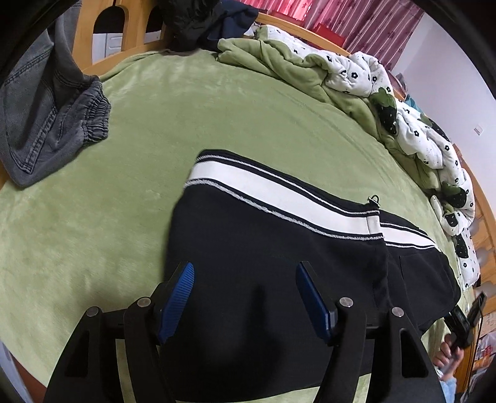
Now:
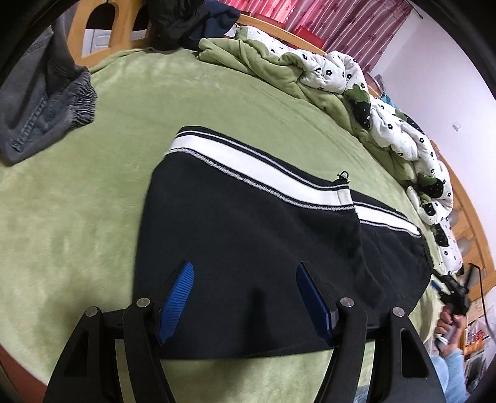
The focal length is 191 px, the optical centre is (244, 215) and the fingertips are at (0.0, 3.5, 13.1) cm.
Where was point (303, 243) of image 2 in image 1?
[330, 277]
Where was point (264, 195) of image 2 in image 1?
[293, 226]
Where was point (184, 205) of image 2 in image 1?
[211, 247]
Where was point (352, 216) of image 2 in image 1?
[381, 246]
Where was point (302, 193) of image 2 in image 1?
[331, 221]
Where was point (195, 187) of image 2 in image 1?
[221, 225]
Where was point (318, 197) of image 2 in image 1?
[348, 225]
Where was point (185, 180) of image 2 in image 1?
[211, 218]
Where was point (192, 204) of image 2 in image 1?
[219, 245]
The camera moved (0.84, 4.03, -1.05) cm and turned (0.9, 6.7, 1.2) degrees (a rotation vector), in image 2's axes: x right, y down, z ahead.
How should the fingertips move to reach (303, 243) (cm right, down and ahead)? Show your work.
Same point in image 1: (330, 277)
Lens distortion: too large to triangulate
Depth by eye ≈ 21.8 cm
Right of the camera ≈ 7.0 cm
Down from the camera ≈ 3.3 cm
Offset = (right, down, depth) - fingertips = (7.0, 3.3, 21.8) - (0.0, 3.5, 13.1) = (7.0, -0.2, 8.7) cm
Between the fingers? no
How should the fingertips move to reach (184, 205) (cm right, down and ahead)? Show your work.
Same point in image 1: (211, 247)
Lens distortion: small
Without the rotation = (211, 247) rotated by (-0.9, -6.7, -1.2) degrees = (188, 252)
Parallax in y = 252 - 205 = 47 px
Pixels from centre = 252 - 215 = 37 px
Depth = (focal length × move down - pixels from centre × move ahead) / parallax = (191 × 4.03 - 37 × (-1.05)) / 47 = (769.73 - (-38.85)) / 47 = 808.58 / 47 = 17.2 cm
Right of the camera ≈ -5.6 cm
Down from the camera ≈ -0.9 cm
Offset = (right, down, depth) - fingertips = (-5.6, -0.9, 17.2) - (0.0, 3.5, 13.1) = (-5.6, -4.4, 4.1) cm
Between the fingers? no
